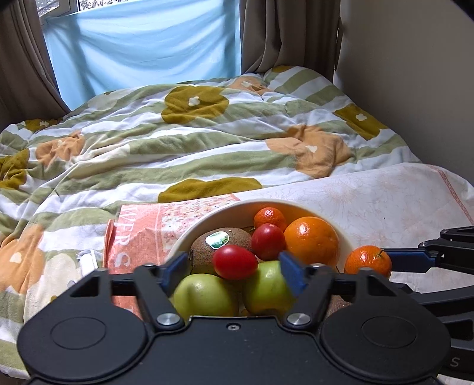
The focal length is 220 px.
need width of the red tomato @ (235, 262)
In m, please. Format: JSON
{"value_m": 0.036}
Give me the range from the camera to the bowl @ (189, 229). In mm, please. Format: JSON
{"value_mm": 218}
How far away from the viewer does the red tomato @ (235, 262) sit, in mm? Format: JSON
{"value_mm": 164}
